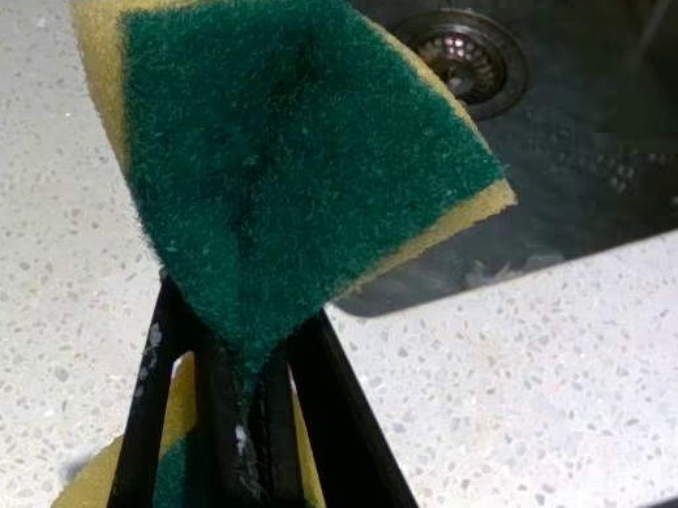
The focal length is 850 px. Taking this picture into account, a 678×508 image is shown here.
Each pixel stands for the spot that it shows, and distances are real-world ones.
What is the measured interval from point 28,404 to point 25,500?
3.7 cm

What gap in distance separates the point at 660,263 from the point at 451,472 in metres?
0.127

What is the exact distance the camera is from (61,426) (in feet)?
0.971

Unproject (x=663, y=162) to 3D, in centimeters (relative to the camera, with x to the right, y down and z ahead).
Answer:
(19.6, -5.5, 58.8)

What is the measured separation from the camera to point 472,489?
0.307 meters

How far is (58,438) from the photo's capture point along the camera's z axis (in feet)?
0.963

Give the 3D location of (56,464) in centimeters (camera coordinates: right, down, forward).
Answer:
(-10.1, 7.6, 28.8)

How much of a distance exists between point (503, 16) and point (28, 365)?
46.4 cm

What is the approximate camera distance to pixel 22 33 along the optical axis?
39.9 centimetres

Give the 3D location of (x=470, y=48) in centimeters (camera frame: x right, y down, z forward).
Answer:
(8.3, -13.7, 61.3)

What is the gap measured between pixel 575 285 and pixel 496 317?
36mm

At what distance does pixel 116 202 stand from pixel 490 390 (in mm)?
168

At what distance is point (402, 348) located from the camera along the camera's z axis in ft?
1.085

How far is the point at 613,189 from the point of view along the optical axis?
1.872 feet

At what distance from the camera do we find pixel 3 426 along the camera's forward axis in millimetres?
292

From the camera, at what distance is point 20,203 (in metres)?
0.345

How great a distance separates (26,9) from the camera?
408 millimetres

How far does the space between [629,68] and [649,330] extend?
0.326m
